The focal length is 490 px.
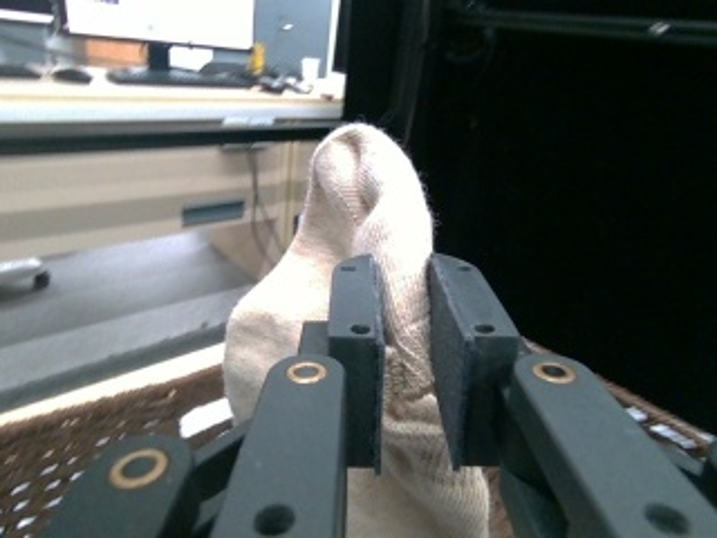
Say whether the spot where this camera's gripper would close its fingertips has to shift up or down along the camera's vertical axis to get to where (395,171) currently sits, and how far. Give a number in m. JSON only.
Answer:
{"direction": "up", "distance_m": 0.034}

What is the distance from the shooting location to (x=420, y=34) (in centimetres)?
138.1

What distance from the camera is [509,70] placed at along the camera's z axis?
1.376m

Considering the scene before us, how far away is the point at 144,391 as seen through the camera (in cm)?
28.8

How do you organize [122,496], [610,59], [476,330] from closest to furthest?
[122,496], [476,330], [610,59]

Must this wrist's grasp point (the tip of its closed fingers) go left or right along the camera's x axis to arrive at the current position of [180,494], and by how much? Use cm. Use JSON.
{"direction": "left", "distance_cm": 2.8}

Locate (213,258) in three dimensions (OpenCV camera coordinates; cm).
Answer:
(-60.8, -4.3, 203.4)

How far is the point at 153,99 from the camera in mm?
1298

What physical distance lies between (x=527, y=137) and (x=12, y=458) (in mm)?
1384

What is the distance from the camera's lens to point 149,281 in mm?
1797

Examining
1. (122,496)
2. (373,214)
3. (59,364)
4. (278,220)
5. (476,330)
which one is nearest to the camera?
(122,496)

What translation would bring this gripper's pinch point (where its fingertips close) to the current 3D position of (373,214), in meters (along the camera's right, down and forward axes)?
(-0.004, -0.022, 0.013)

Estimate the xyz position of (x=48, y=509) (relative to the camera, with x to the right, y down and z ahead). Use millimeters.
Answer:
(-177, 137, 272)

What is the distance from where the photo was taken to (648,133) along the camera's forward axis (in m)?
1.132

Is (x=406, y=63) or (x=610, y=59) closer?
(x=610, y=59)

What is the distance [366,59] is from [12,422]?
1353 millimetres

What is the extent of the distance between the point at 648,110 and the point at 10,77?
1633mm

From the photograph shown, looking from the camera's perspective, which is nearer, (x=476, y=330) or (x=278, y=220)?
(x=476, y=330)

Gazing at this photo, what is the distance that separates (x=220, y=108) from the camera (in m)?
1.360

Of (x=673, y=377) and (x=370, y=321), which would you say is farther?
(x=673, y=377)

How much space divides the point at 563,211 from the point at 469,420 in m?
1.382

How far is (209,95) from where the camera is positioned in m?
1.477

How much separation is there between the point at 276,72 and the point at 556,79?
44.62 inches

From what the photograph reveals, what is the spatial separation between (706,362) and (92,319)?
172.1cm

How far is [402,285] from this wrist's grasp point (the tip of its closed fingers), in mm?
4

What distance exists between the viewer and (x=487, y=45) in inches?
54.76

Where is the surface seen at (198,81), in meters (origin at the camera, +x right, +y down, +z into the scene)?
(-0.528, -0.616, 1.588)
